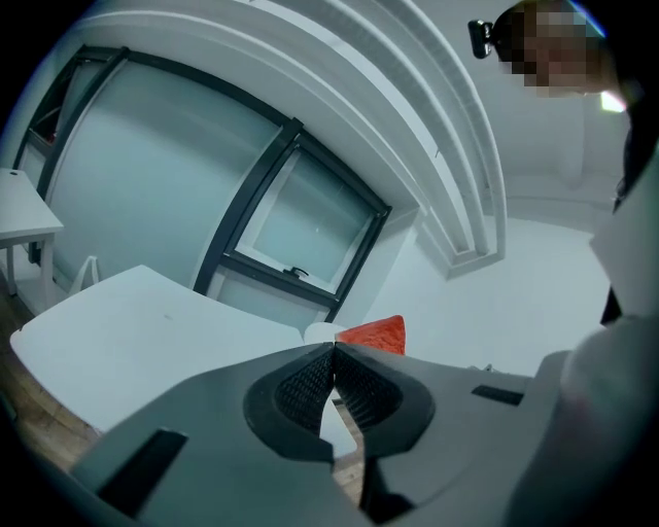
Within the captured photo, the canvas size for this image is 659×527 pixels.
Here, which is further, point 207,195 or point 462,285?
point 462,285

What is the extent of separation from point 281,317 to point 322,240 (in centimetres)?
63.2

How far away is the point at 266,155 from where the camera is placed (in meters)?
0.703

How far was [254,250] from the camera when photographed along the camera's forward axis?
0.890 metres

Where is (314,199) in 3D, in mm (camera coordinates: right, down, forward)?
(-109, -431, 975)

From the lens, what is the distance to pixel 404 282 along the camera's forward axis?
3.709ft

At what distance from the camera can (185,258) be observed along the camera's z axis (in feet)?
2.265

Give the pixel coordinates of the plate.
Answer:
[321, 332]

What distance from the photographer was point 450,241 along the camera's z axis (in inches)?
54.09

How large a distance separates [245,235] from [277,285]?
364 mm

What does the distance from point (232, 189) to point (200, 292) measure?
1.961 feet

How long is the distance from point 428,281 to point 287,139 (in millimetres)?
1565

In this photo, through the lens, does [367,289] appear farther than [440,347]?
No

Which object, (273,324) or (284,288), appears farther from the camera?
(284,288)

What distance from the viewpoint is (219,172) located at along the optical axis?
0.677 m

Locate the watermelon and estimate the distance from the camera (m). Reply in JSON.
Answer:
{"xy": [376, 335], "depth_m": 0.132}

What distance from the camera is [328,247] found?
1.108 m

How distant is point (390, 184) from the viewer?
925mm

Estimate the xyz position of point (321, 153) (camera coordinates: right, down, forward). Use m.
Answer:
(-0.057, -0.682, 0.838)
